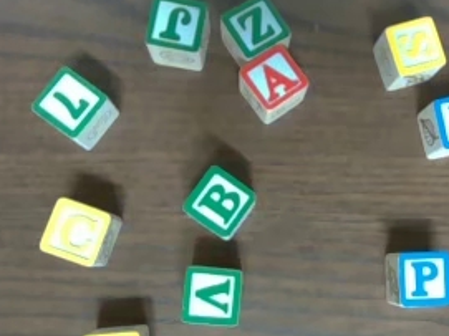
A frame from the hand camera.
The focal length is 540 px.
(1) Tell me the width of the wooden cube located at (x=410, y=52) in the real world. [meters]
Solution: 0.039 m
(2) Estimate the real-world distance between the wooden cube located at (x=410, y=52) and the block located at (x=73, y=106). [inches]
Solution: 7.5 in
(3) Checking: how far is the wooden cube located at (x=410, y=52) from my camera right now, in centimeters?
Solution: 30.9 cm
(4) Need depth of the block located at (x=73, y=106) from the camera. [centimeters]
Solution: 28.7 cm
